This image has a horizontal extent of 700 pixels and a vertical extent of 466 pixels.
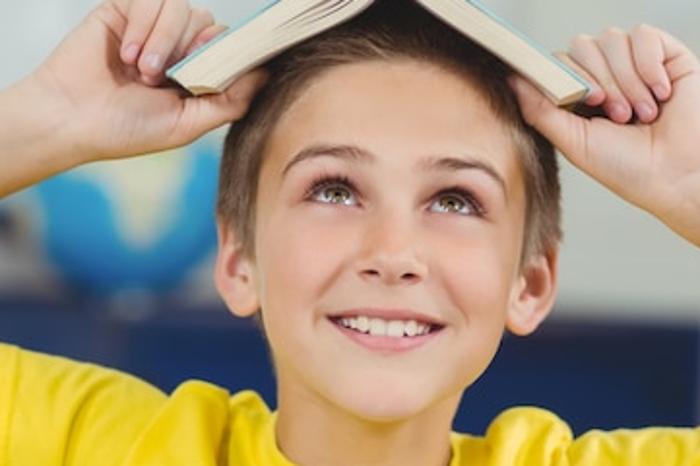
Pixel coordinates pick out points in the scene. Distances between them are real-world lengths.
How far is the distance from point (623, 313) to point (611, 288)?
42 cm

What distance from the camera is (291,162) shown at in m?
1.12

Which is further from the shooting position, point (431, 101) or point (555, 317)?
point (555, 317)

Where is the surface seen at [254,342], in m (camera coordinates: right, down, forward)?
(-0.17, 0.19, 2.58)

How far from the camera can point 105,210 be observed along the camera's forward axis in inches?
102

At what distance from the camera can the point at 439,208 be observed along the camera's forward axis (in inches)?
43.5

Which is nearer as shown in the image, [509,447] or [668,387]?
[509,447]

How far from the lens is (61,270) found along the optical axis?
2.68 meters

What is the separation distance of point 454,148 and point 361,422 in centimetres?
22

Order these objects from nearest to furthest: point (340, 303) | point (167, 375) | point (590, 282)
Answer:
point (340, 303)
point (167, 375)
point (590, 282)

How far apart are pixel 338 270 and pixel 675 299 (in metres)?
2.22

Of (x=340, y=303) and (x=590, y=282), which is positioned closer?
(x=340, y=303)

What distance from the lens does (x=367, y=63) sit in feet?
3.69

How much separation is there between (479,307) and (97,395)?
31 centimetres

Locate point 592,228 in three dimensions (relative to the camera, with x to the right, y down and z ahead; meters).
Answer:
(0.52, -0.01, 3.17)

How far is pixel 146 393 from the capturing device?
1.17 metres

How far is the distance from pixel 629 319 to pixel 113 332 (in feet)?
3.07

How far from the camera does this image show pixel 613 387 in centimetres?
265

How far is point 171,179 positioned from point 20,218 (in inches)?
16.2

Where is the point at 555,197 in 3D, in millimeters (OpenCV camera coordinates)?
(172, -30, 1232)

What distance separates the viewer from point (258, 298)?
1175mm

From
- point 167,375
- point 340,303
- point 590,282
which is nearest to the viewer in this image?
point 340,303

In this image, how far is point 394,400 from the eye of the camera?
1.05m
